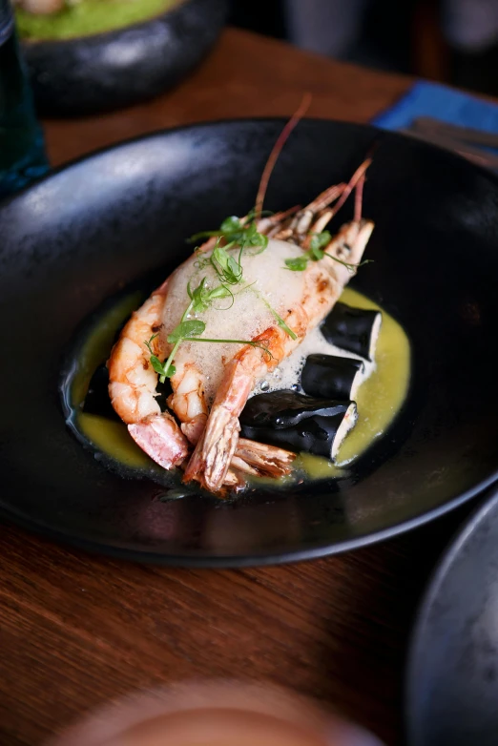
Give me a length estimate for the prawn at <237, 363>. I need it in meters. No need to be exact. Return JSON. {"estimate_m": 0.14}
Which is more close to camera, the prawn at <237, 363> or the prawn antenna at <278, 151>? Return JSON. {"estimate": "prawn"}
